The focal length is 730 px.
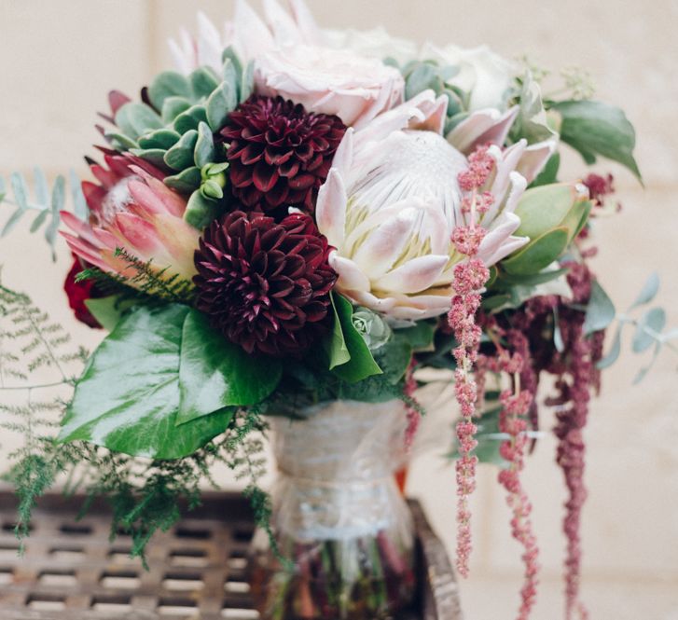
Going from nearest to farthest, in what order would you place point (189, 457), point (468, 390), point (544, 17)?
point (468, 390)
point (189, 457)
point (544, 17)

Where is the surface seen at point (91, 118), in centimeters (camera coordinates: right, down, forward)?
(-34, -26, 100)

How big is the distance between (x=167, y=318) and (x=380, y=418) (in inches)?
7.9

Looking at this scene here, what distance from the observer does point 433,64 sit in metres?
0.51

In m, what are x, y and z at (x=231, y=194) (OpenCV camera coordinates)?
(-0.06, -0.07, 0.44)

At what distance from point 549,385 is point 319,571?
53 centimetres

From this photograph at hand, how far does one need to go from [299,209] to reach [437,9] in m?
0.64

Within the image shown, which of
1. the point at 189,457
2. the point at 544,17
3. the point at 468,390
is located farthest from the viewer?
the point at 544,17

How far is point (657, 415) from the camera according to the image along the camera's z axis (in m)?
1.02

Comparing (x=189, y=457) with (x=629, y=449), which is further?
(x=629, y=449)

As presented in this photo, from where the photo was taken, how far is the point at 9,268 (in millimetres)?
1022

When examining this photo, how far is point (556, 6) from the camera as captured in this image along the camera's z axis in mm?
946

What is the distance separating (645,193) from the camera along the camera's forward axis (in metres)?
0.99

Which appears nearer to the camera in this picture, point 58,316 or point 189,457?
point 189,457

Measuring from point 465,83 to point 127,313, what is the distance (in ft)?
0.93

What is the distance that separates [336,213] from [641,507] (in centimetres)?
85

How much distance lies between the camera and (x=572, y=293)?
51 centimetres

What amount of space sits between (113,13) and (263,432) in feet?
2.30

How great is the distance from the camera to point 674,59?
943 millimetres

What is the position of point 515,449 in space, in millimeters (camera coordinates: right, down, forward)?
(111, 88, 461)

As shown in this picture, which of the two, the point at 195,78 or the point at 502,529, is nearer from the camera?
the point at 195,78

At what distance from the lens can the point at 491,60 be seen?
20.5 inches

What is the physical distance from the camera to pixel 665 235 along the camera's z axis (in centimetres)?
99
